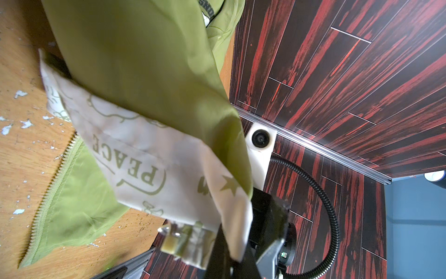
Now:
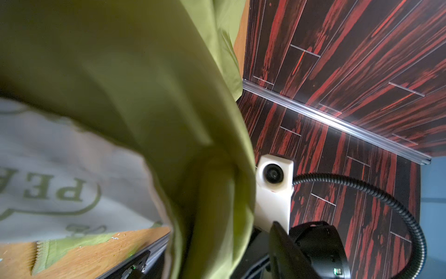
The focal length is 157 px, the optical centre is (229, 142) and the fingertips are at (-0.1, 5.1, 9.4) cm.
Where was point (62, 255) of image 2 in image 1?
[48, 252]
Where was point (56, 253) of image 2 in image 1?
[45, 247]
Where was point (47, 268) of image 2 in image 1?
[32, 264]
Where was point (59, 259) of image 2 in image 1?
[44, 256]
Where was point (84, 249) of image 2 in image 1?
[66, 251]
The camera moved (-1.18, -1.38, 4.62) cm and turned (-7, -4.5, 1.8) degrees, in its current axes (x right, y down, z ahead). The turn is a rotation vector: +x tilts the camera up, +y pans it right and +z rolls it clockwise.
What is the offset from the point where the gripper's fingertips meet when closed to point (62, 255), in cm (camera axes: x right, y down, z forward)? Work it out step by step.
Match in image 1: (48, 252)
Lens distortion: small
Without the rotation = (48, 252) rotated by (7, 4.5, -1.8) degrees = (88, 223)
Parallax in y = 223 − 255 = -32 px
Pixels from centre = 223 − 142 = 81 px
Depth = (focal length × move down − pixels from centre × move ahead) ÷ parallax = (157 × (-1.38) − 81 × 4.62) ÷ (-32) = (-216.66 − 374.22) ÷ (-32) = -590.88 ÷ (-32) = 18.5 cm
Right of the camera ≈ -19.9 cm
Down from the camera ≈ 12.5 cm
Offset = (right, down, depth) − fingertips = (-19.9, 12.5, 18.5) − (-0.1, 5.1, 9.4) = (-19.8, 7.4, 9.1) cm
Between the fingers? no
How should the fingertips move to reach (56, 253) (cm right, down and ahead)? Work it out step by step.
Match in image 1: (45, 247)
Lens distortion: small
Without the rotation = (45, 247) rotated by (7, 4.5, -1.8) degrees = (85, 219)
Parallax in y = 219 − 253 = -34 px
Pixels from centre = 219 − 142 = 77 px
Depth = (focal length × move down − pixels from centre × move ahead) ÷ parallax = (157 × (-1.38) − 77 × 4.62) ÷ (-34) = (-216.66 − 355.74) ÷ (-34) = -572.4 ÷ (-34) = 16.8 cm
Right of the camera ≈ -18.7 cm
Down from the camera ≈ 11.1 cm
Offset = (right, down, depth) − fingertips = (-18.7, 11.1, 16.8) − (-0.1, 5.1, 9.4) = (-18.6, 6.0, 7.4) cm
Between the fingers? no
